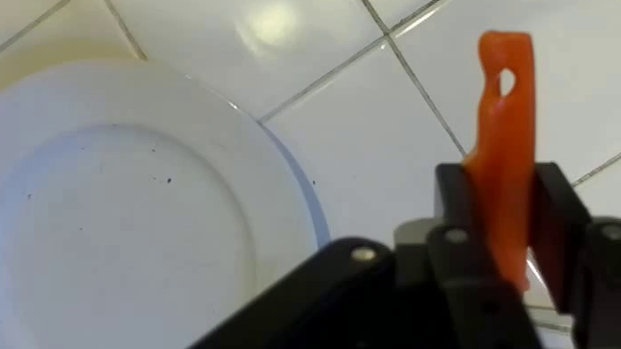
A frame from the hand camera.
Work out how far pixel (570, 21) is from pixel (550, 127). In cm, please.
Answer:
5.2 centimetres.
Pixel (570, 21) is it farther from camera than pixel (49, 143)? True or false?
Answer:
False.
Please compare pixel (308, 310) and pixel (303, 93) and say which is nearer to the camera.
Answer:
Pixel (308, 310).
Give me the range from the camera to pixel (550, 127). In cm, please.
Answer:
30.4 centimetres.
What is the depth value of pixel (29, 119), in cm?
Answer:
34.5 centimetres.
